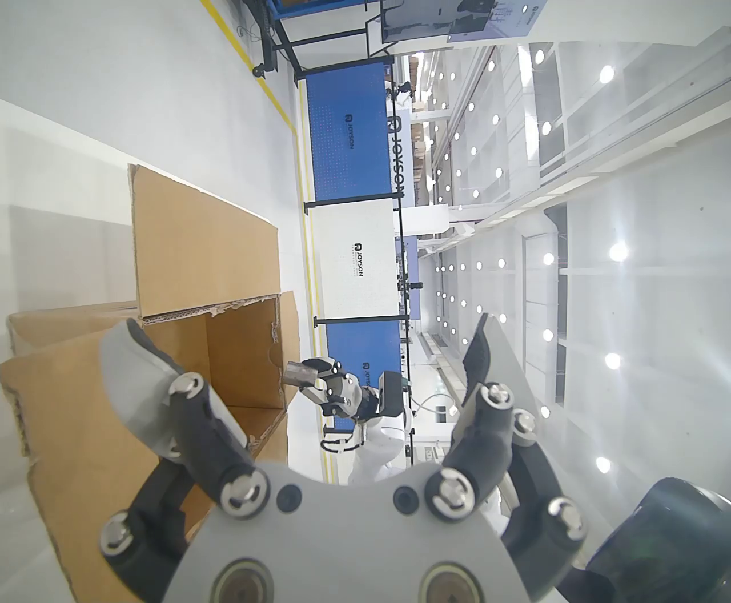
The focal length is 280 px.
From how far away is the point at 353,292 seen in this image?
3.185m

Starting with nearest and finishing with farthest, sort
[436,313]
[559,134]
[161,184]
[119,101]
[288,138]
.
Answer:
[161,184] < [119,101] < [288,138] < [559,134] < [436,313]

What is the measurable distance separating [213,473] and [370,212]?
125.08 inches

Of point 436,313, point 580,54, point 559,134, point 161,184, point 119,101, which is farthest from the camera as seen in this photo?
point 436,313

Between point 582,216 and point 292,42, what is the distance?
14.775 feet

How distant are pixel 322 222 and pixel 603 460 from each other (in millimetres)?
5302

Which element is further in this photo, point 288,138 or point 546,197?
point 546,197

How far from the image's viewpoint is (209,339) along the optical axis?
523 mm

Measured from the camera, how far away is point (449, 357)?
22.988 feet

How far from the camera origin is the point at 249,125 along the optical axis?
1965 millimetres

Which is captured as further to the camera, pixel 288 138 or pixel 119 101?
pixel 288 138

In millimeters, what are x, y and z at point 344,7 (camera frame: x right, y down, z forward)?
(-45, -2596, 2196)

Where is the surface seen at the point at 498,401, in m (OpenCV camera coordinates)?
(0.044, 0.028, 0.079)

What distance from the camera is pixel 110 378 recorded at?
80 mm

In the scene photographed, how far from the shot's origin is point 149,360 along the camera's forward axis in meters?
0.087

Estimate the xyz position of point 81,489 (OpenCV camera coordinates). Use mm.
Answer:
(-237, 162, 219)

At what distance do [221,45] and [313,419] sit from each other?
3.298 metres

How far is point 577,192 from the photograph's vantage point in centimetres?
400.1

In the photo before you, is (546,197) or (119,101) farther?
(546,197)

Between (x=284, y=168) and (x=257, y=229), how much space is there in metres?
2.561

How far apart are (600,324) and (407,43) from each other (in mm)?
4382

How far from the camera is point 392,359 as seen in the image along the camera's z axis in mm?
3246

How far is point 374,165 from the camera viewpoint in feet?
9.671
